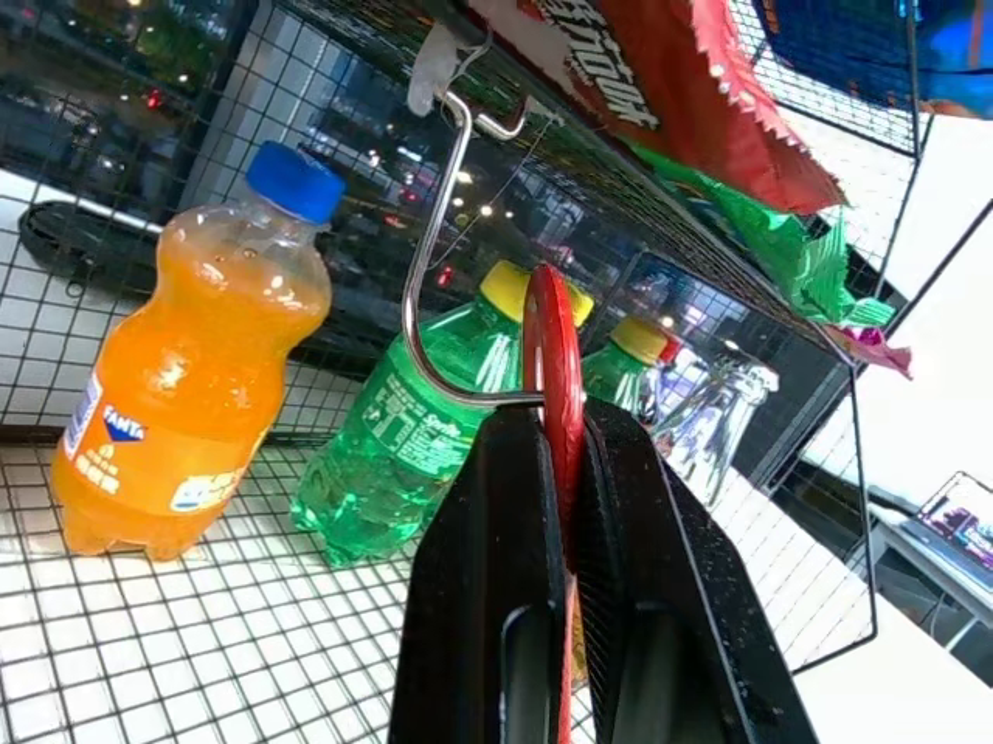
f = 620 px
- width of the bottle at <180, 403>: 2.3 inches
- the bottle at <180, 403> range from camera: 8.0 inches
